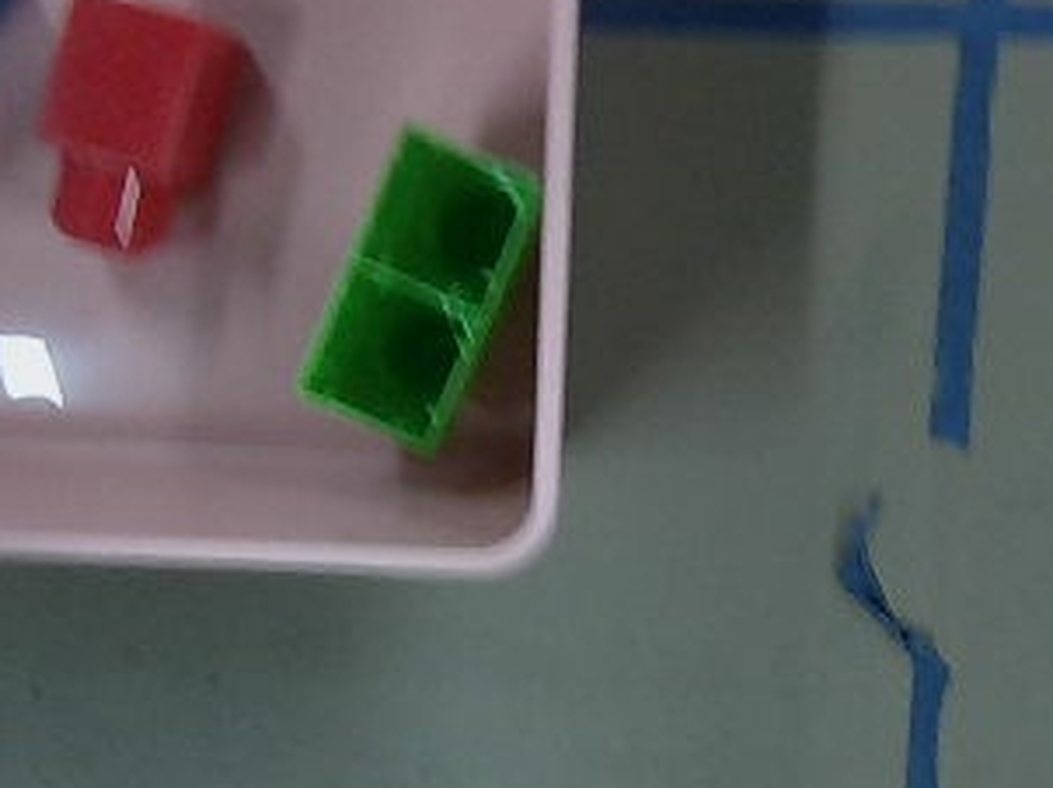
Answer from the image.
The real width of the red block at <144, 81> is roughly 39mm.
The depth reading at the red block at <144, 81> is 357mm.
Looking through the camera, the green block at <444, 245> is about 363mm away.
